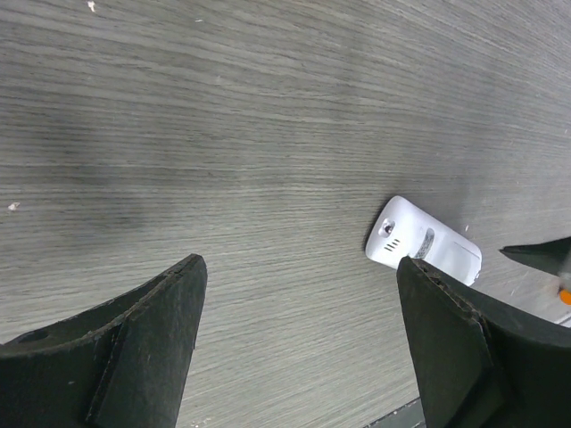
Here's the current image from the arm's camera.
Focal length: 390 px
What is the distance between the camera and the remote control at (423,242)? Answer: 252 mm.
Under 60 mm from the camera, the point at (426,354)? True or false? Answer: False.
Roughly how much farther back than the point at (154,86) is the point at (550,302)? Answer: 403 mm.
